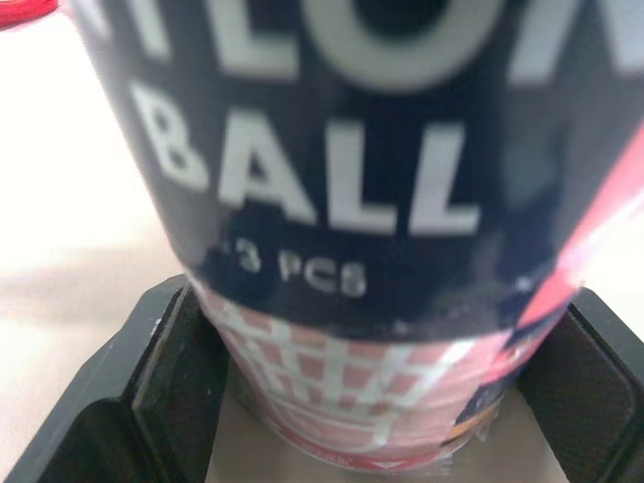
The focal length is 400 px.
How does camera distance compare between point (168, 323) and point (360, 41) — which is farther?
point (168, 323)

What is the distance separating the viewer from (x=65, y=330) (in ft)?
0.317

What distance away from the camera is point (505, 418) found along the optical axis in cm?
8.0

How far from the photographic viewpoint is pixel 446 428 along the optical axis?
0.208 feet

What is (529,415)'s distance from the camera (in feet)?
0.265

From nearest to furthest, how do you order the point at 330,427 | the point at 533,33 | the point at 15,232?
the point at 533,33, the point at 330,427, the point at 15,232

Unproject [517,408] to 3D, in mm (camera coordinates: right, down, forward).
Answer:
(40, 35, 82)

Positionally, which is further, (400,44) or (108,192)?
(108,192)

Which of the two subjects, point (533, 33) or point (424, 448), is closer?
point (533, 33)

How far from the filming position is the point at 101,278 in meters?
0.107

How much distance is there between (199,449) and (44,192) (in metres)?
0.113

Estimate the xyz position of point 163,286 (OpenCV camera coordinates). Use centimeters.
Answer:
(-2.9, 0.8, 7.2)

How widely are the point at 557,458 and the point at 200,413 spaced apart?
0.205ft

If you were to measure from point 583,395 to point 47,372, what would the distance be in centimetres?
10.8

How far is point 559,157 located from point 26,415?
4.15 inches

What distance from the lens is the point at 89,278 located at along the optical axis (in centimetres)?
10.7

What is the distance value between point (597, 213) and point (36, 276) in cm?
12.8

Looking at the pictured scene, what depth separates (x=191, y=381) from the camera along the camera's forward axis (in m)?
0.064

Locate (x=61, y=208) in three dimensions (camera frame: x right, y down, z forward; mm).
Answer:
(-85, -11, 128)

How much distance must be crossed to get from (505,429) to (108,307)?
0.097 metres

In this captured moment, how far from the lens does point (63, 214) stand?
0.126m

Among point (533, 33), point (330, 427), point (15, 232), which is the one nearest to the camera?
point (533, 33)

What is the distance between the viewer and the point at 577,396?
2.53 inches
